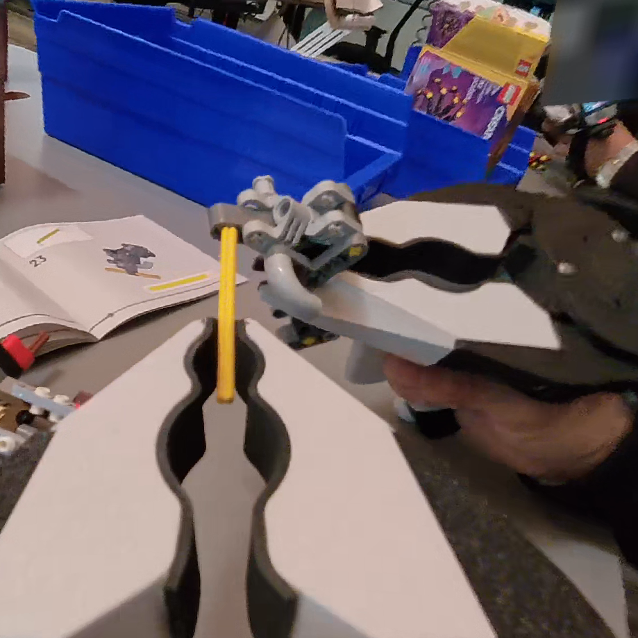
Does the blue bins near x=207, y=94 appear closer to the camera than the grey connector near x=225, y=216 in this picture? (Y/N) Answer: N
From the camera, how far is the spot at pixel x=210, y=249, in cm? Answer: It's about 41.0 cm away.
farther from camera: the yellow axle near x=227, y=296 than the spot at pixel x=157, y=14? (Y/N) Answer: N
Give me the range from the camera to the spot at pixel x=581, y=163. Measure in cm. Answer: Somewhere near 100.5 cm.
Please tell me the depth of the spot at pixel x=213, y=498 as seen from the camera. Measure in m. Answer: Estimated at 0.219 m.
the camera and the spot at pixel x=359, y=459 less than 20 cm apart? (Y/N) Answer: Y
